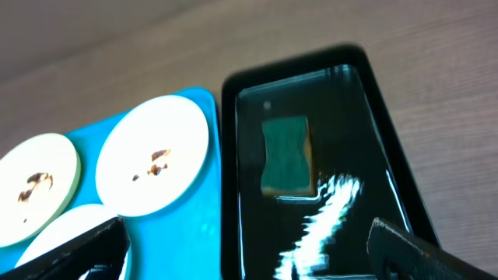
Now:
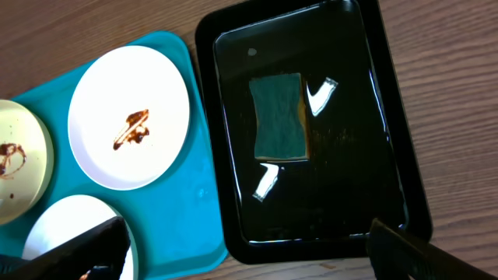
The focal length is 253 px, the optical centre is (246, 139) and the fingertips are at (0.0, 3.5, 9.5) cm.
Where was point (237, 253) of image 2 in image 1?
out of view
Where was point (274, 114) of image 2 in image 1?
[282, 149]
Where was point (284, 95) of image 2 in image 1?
[292, 133]
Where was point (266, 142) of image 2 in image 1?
[273, 173]
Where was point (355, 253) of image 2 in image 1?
out of view
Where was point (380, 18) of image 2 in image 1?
[374, 79]
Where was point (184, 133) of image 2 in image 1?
[198, 168]
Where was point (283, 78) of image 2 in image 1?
[292, 120]
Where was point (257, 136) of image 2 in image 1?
[265, 168]
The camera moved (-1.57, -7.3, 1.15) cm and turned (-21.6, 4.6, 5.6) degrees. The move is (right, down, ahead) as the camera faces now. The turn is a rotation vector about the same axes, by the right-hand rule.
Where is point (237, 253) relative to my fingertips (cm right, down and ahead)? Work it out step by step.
Same point in image 1: out of view, so can't triangulate
Depth: about 26.8 cm
Right of the camera = (x - centre x) * depth / focal length = (237 - 246) * 26.8 / 253 = -1.0 cm
Down from the camera = (y - centre y) * depth / focal length = (253 - 139) * 26.8 / 253 = 12.1 cm
From the fingertips = (right, down, depth) - fingertips = (-1.0, 12.1, 26.8) - (0.0, 3.5, 9.5) = (-1.0, 8.6, 17.3) cm
Would the fingertips close on that exact spot? no
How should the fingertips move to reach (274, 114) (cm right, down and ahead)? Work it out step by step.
Same point in image 1: (282, 149)
Lens distortion: small
With the camera's turn undone = (282, 149) rotated by (21.6, -4.6, -5.6) degrees = (259, 48)
Shift in y = 48 - 114 = -66 px
Pixels from centre = 48 - 139 = -91 px
Depth = (focal length * move down - pixels from centre * move ahead) / shift = (253 * (-7.3) - (-91) * 1.15) / (-66) = (-1846.9 - (-104.65)) / (-66) = -1742.25 / (-66) = 26.4 cm
Right of the camera = (x - centre x) * depth / focal length = (274 - 246) * 26.4 / 253 = 2.9 cm
Down from the camera = (y - centre y) * depth / focal length = (114 - 139) * 26.4 / 253 = -2.6 cm
From the fingertips = (right, down, depth) - fingertips = (2.9, -2.6, 26.4) - (0.0, 3.5, 9.5) = (2.9, -6.1, 16.9) cm
Would the fingertips close on that exact spot? no
